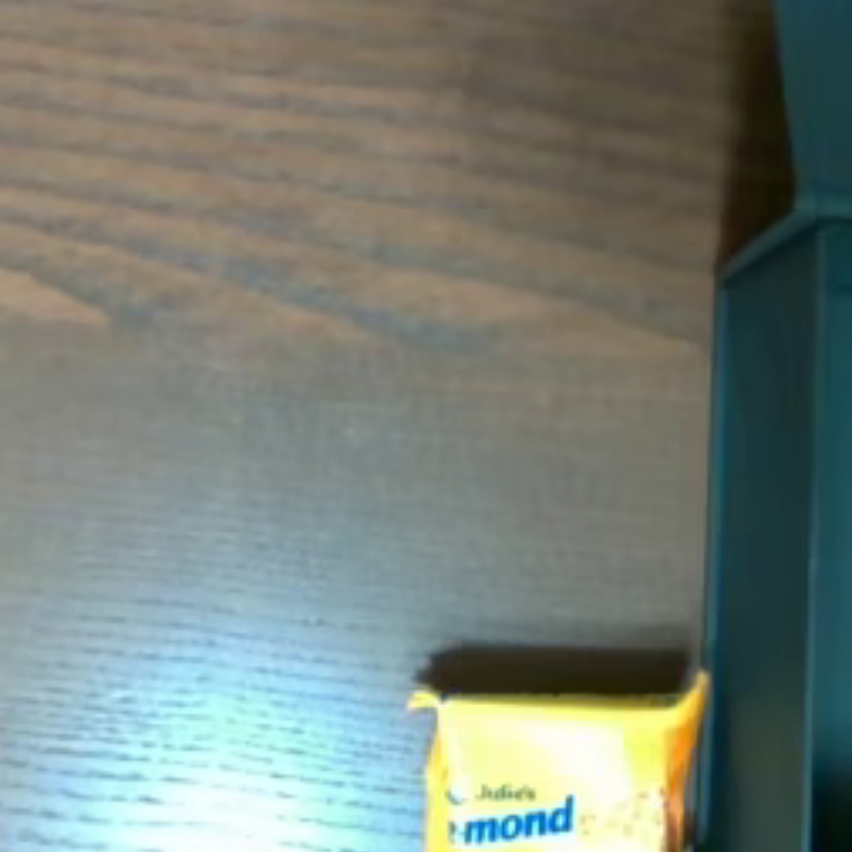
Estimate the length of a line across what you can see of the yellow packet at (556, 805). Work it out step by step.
Actual span ~ 6.2 cm
Edges: (428, 813), (684, 798)
Apparent span = sqrt((684 - 428)**2 + (813 - 798)**2) = 256 px
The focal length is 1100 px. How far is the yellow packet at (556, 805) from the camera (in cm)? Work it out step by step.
Depth = focal length * actual span / apparent span = 1100 * 6.2 / 256 = 26.6 cm
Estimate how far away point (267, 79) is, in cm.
29.7
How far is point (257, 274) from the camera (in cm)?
29.5
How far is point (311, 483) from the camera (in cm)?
29.3
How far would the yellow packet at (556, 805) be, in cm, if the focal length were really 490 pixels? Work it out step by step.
Depth = focal length * actual span / apparent span = 490 * 6.2 / 256 = 11.9 cm
